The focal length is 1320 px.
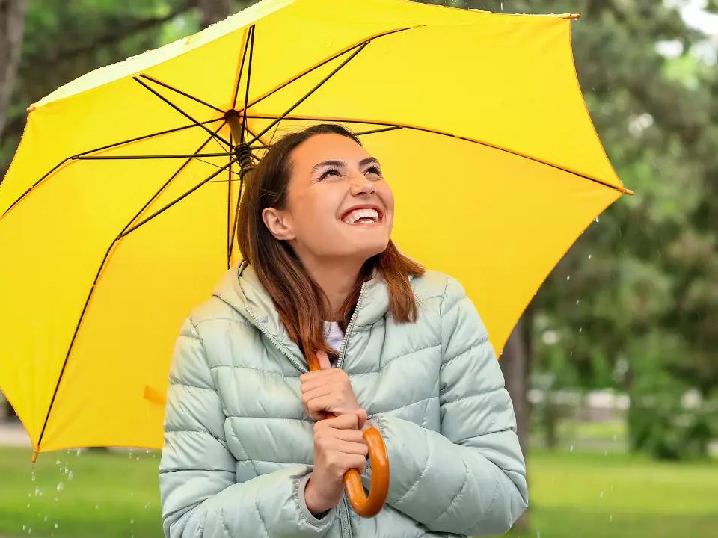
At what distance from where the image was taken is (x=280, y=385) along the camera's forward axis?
292cm

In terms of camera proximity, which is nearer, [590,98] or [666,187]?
[590,98]

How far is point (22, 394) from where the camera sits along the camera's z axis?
399 centimetres

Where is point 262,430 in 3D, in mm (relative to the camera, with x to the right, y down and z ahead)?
(-212, 353, 2879)

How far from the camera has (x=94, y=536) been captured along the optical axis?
13.9 meters

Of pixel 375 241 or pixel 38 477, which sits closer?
pixel 375 241

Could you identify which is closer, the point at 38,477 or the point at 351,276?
the point at 351,276

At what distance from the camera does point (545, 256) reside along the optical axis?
420 centimetres

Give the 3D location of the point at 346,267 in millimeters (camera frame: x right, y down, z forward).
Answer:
(-30, -3, 3173)

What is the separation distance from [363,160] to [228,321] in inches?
20.7

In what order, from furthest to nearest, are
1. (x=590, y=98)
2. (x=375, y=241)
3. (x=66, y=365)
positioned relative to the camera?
(x=590, y=98), (x=66, y=365), (x=375, y=241)

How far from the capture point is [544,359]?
1419 inches

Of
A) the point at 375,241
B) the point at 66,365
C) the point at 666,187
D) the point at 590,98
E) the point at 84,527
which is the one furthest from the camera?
the point at 666,187

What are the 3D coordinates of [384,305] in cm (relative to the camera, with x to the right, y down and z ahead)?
(6, 8, 298)

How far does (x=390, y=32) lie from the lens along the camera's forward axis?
139 inches

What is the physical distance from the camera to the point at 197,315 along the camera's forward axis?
307 centimetres

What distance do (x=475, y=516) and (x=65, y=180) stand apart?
1.63m

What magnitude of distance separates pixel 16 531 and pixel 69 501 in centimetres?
367

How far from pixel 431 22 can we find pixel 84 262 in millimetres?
1324

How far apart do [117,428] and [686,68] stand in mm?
31387

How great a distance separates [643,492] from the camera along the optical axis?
19991 millimetres

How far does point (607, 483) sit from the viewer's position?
71.9ft

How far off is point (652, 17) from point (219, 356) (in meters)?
16.0
